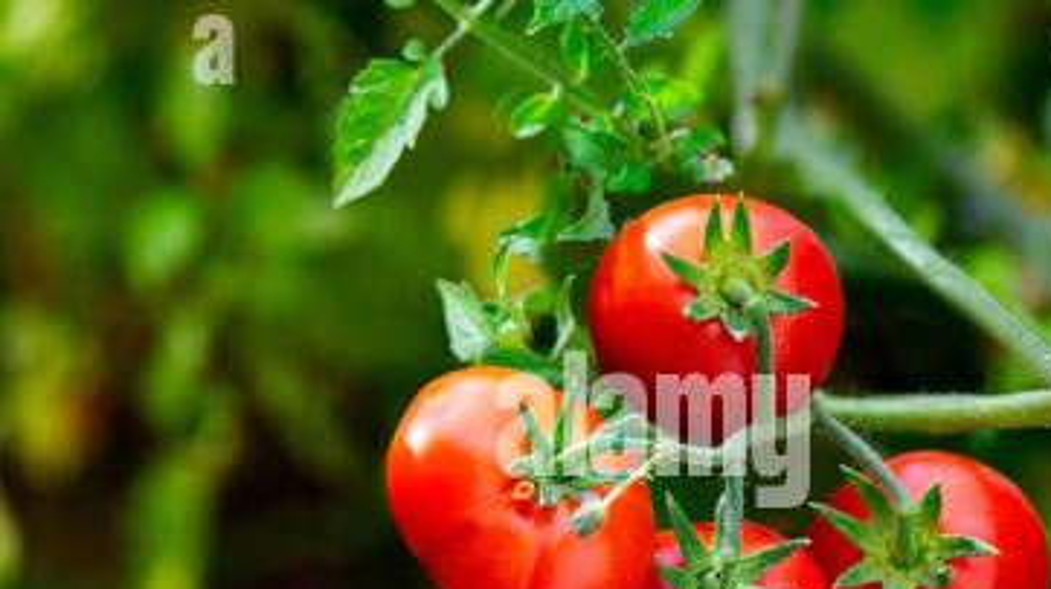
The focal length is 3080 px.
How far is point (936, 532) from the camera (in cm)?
70.2
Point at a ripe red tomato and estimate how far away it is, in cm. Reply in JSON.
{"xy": [509, 515], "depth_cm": 67.0}
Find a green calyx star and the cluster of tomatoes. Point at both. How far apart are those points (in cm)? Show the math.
Green calyx star: at (898, 546), depth ≈ 69.8 cm
Cluster of tomatoes: at (724, 581), depth ≈ 68.2 cm
Gap in the image plane ≈ 4.1 cm
Depth gap = 69.8 − 68.2 = 1.6 cm
Distance = √(gap in the image plane² + depth gap²) = √(4.1² + 1.6²) = 4.4 cm
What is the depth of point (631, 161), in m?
0.723
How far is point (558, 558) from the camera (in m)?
0.668
